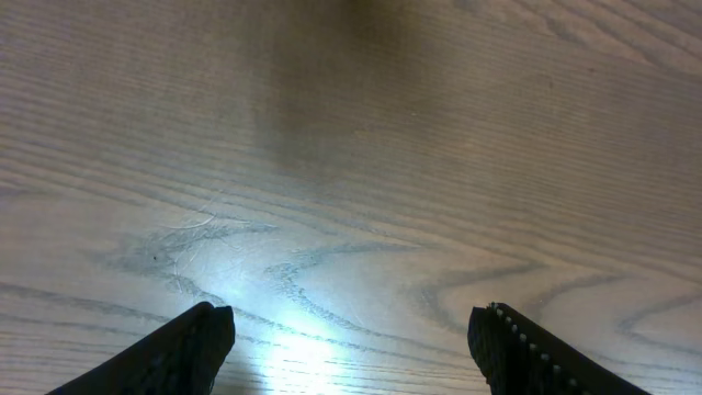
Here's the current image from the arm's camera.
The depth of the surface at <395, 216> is two hundred sixty-nine millimetres.
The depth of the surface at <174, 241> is two hundred forty-three millimetres.
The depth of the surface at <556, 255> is two hundred ninety-eight millimetres.
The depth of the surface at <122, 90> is two hundred twenty-eight millimetres.
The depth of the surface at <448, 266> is two hundred eighty-one millimetres.
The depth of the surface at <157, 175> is two hundred thirty-seven millimetres.
